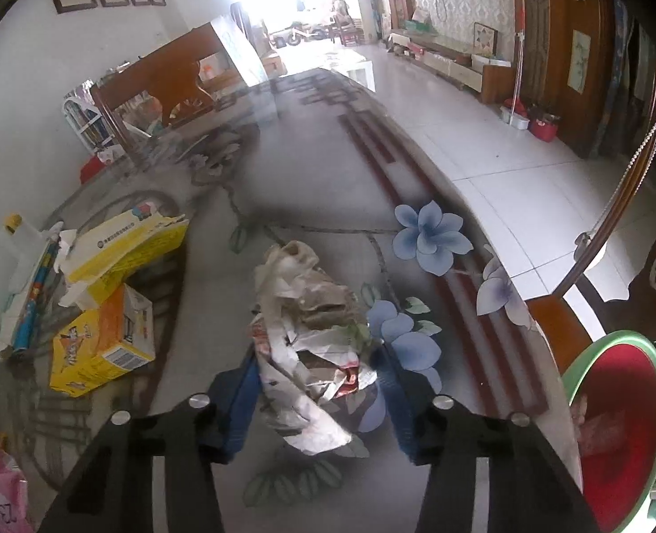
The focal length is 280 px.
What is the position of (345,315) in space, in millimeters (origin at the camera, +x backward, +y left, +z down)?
(-116, -7, 21)

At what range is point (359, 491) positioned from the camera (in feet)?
0.34

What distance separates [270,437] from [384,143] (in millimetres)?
266

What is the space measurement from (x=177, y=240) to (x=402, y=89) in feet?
8.25

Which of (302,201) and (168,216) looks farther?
(168,216)

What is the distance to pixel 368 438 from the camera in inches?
4.72

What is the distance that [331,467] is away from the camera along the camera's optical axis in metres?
0.11

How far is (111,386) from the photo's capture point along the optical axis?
0.16 m

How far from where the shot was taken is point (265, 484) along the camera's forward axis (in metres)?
0.11

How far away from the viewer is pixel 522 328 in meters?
0.13

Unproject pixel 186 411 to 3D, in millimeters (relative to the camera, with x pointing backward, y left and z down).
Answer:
(-66, 43, 43)

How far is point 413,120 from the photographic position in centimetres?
166.9

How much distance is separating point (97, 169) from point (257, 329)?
3.488 ft

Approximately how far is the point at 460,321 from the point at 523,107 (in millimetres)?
2205

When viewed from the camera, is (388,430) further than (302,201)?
No

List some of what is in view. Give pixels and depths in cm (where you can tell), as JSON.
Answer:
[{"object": "crumpled newspaper wad", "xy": [311, 333], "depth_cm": 10.8}, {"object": "green-rimmed red bin", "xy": [619, 446]}, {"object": "wooden chair", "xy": [606, 230]}, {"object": "floor", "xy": [489, 128], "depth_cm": 150.2}, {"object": "big glass table", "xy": [319, 168]}]

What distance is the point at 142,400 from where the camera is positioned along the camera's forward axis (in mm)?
151

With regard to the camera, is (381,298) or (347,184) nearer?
(381,298)
